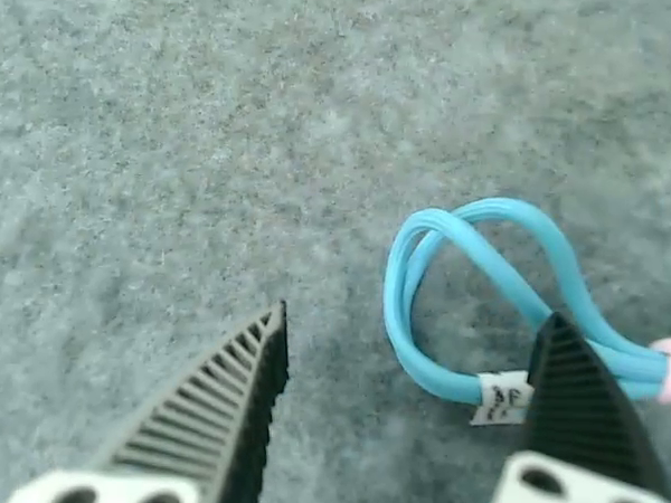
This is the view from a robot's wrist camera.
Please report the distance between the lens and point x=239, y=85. 17.8 cm
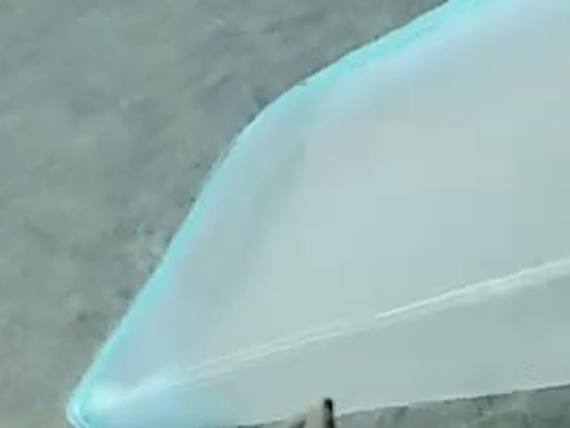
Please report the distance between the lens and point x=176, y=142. 35.7 cm
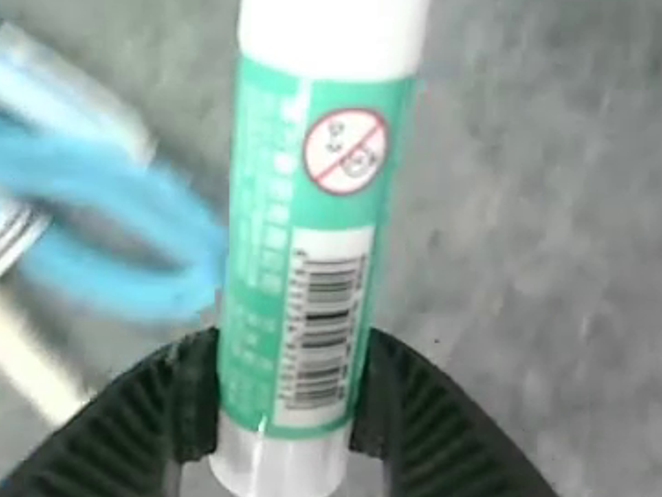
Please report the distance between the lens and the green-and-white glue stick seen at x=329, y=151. 9.5 cm
